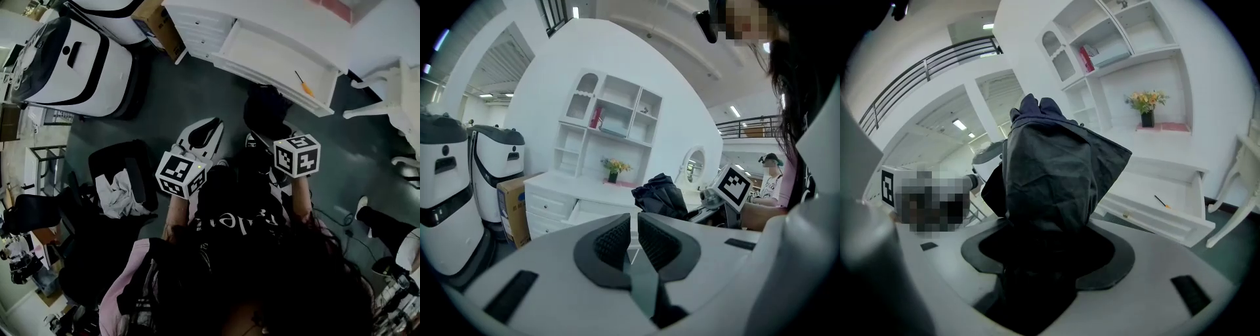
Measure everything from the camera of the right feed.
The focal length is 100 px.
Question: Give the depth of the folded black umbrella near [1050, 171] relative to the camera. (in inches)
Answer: 3.0 inches

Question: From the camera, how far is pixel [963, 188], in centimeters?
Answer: 11.6 centimeters

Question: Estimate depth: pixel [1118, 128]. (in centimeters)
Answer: 72.5 centimeters

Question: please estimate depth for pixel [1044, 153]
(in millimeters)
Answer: 76 millimeters

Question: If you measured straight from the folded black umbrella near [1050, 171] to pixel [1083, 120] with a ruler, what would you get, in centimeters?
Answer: 108.4 centimeters

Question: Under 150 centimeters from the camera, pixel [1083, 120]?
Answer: yep

